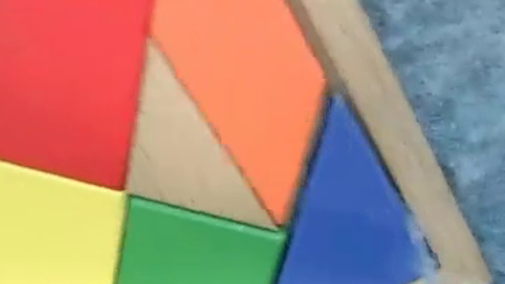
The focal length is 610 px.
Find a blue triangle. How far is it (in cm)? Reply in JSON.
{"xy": [348, 216], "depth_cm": 13.5}
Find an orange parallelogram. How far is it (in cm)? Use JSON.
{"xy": [240, 56], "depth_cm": 12.0}
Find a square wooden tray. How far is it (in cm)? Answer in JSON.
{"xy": [387, 109], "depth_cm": 12.5}
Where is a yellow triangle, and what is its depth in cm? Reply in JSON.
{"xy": [2, 245], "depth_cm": 14.0}
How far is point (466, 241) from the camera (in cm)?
13.9
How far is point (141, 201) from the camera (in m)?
0.135
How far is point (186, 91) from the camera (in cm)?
12.4
